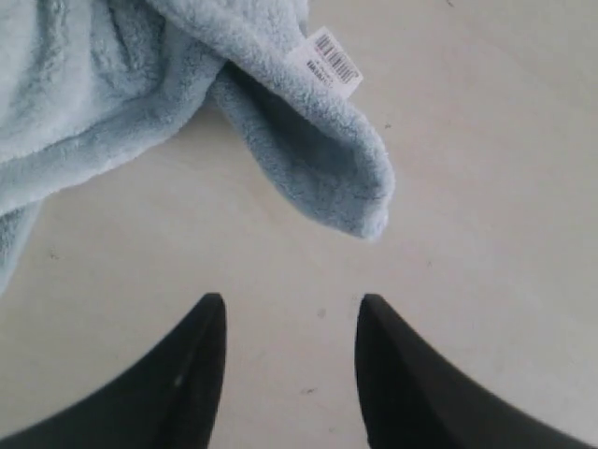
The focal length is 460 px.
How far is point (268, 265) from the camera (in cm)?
21.0
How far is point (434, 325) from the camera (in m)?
0.222
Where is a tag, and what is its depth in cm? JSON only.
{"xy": [322, 56], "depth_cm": 19.6}
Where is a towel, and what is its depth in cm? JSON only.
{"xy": [105, 77], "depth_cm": 18.9}
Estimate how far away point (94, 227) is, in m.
0.198
